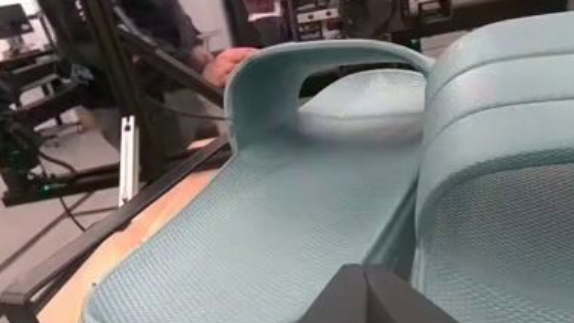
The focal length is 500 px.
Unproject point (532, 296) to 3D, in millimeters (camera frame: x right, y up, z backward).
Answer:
(64, -35, -123)

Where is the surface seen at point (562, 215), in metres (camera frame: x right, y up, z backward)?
(0.074, -0.014, -0.126)

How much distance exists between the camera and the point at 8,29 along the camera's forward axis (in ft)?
18.708

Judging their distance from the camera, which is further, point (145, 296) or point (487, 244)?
point (145, 296)

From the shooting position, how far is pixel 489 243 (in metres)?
0.131

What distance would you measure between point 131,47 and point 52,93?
0.296 meters

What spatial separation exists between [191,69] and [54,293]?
1.266 ft

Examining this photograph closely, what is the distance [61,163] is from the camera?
913 millimetres

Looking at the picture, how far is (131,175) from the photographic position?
0.749 metres

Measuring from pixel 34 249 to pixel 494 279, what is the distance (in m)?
3.442

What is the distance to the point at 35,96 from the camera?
96.3 centimetres

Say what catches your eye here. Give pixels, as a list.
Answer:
- teal slides (570,207)

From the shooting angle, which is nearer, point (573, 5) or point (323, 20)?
point (323, 20)

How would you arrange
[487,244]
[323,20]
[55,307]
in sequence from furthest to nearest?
[323,20] → [55,307] → [487,244]

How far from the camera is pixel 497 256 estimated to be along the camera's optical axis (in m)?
0.130

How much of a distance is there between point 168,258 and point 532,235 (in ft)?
0.393

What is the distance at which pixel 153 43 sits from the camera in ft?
2.521

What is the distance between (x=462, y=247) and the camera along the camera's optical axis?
13.5cm
